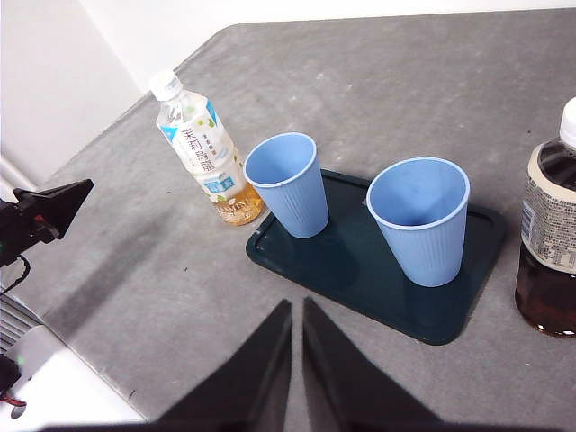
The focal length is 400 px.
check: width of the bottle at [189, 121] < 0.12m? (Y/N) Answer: Y
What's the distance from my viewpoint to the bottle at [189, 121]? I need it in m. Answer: 0.423
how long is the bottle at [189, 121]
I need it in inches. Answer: 8.2
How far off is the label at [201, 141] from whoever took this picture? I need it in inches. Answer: 17.2
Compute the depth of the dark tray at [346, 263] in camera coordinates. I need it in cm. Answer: 44.5
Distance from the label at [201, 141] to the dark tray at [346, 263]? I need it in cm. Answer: 20.6
